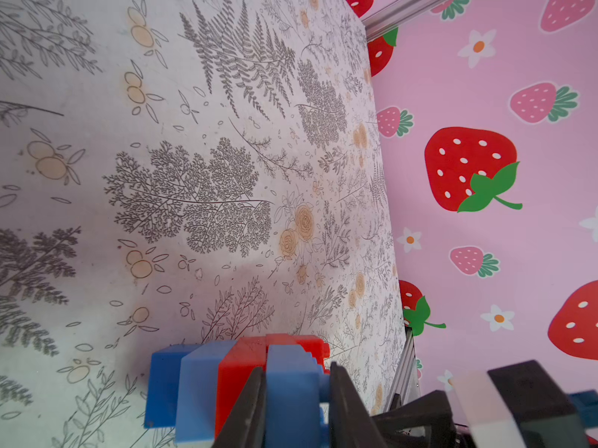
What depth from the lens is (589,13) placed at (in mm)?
438

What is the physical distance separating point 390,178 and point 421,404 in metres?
0.513

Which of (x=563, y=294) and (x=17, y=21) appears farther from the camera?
(x=563, y=294)

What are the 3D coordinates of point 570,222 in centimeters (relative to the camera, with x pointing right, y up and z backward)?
(52.6, 0.3, -48.0)

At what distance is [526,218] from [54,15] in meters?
0.711

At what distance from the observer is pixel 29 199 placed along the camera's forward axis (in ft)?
0.371

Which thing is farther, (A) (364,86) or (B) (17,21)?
(A) (364,86)

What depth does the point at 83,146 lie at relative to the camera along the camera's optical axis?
0.131 meters

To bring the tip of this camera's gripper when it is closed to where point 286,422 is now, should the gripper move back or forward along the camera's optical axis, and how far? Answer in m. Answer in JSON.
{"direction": "back", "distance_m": 0.017}

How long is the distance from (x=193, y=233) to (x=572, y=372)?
787mm

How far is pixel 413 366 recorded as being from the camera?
65.6cm

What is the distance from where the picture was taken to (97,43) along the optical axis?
0.142 meters

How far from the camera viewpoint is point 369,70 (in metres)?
0.587

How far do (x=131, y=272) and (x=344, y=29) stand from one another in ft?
1.695

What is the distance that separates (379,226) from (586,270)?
39.8 cm

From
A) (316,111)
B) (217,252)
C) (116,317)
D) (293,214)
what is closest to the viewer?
(116,317)

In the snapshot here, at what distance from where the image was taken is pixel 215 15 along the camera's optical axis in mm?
216

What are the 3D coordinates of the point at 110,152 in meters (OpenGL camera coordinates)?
(-0.104, 0.037, -0.141)

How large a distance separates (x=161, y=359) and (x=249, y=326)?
0.270ft

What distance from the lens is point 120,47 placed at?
0.498ft

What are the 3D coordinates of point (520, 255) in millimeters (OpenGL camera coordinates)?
(473, -63, -528)

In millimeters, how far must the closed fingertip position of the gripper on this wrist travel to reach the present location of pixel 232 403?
33

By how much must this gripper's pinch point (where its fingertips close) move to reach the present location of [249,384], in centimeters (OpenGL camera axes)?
(-1.7, 0.5, 1.4)

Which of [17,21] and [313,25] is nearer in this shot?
[17,21]

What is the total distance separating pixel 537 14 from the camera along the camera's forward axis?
0.470 m

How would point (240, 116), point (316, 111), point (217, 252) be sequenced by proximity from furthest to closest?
point (316, 111)
point (240, 116)
point (217, 252)

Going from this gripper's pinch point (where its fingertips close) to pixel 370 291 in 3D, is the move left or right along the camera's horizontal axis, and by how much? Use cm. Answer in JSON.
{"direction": "right", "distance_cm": 12.8}
